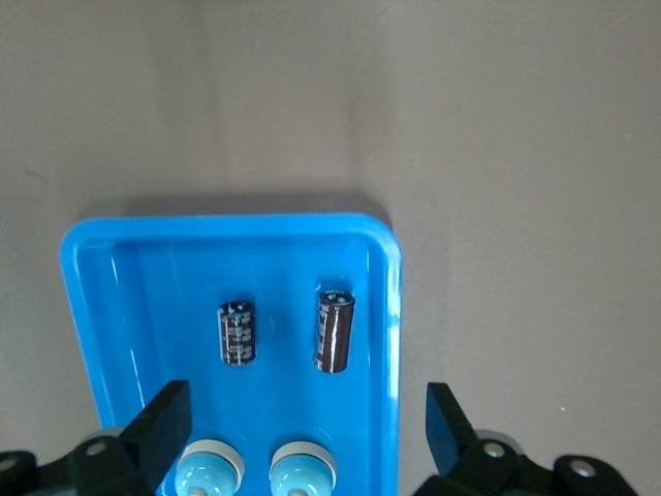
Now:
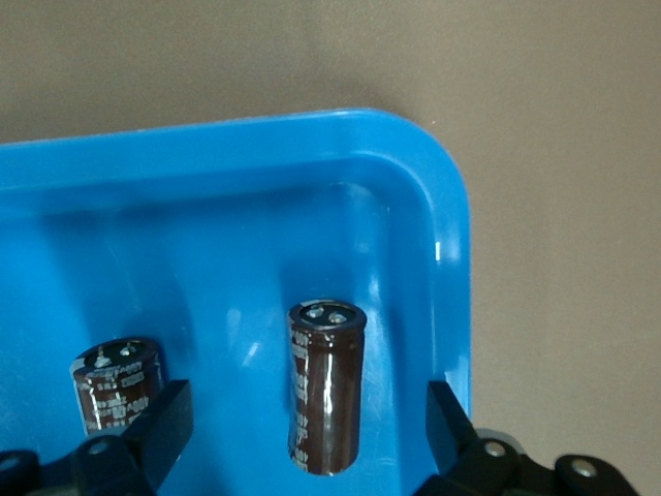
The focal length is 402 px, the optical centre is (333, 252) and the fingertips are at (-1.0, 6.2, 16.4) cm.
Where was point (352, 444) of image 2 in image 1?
[344, 359]
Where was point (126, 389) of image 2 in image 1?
[243, 323]
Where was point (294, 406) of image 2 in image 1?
[318, 339]
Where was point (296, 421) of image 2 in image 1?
[318, 346]
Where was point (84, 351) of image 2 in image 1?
[221, 304]
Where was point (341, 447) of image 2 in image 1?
[339, 361]
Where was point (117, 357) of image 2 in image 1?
[236, 309]
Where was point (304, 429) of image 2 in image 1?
[321, 350]
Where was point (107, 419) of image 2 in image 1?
[233, 336]
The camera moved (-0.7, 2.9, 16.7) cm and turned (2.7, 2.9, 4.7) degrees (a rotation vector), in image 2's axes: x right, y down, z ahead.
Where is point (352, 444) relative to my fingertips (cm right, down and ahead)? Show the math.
Same point in image 1: (344, 359)
Lens distortion: small
With the camera's turn undone = (344, 359) rotated by (-2.7, -2.9, -4.7) degrees = (333, 379)
Shift in y = 379 − 444 = -65 px
Pixels from centre = 379 − 252 = 127 px
Depth = (focal length × move down − pixels from centre × move ahead) / shift = (402 × 2.9 − 127 × 16.7) / (-65) = (1165.8 − 2120.9) / (-65) = -955.1 / (-65) = 14.7 cm
Right of the camera = (x − centre x) × depth / focal length = (352 − 333) × 14.7 / 402 = 0.7 cm
Down from the camera = (y − centre y) × depth / focal length = (444 − 252) × 14.7 / 402 = 7.0 cm
Offset = (right, down, depth) − fingertips = (0.7, 7.0, 14.7) − (-1.0, 6.2, 16.4) = (1.7, 0.8, -1.7) cm
Between the fingers? yes
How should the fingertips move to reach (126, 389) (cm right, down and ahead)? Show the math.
Same point in image 1: (243, 323)
Lens distortion: small
With the camera's turn undone = (243, 323) rotated by (-2.7, -2.9, -4.7) degrees = (227, 352)
Shift in x = 227 − 126 = 101 px
Pixels from centre = 227 − 333 = -106 px
Depth = (focal length × move right − pixels from centre × move ahead) / shift = (402 × (-0.7) − (-106) × 16.7) / 101 = (-281.4 − (-1770.2)) / 101 = 1488.8 / 101 = 14.7 cm
Right of the camera = (x − centre x) × depth / focal length = (126 − 333) × 14.7 / 402 = -7.6 cm
Down from the camera = (y − centre y) × depth / focal length = (389 − 252) × 14.7 / 402 = 5.0 cm
Offset = (right, down, depth) − fingertips = (-7.6, 5.0, 14.7) − (-1.0, 6.2, 16.4) = (-6.6, -1.2, -1.7) cm
Between the fingers? no
